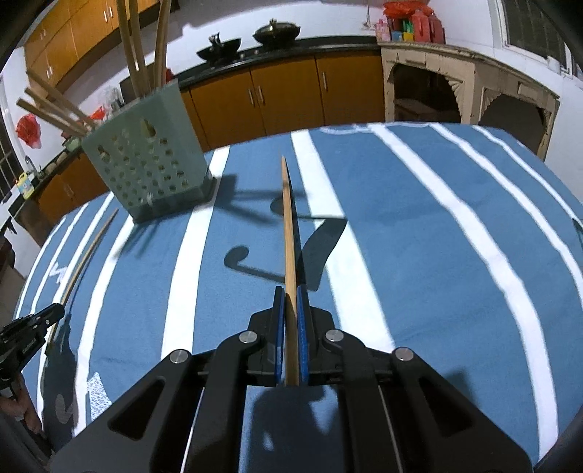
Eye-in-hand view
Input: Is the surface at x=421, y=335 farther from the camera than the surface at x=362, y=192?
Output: No
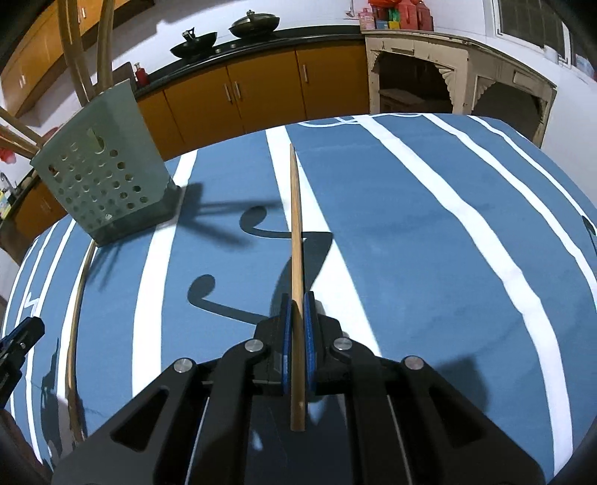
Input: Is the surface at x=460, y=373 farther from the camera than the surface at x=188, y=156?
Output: No
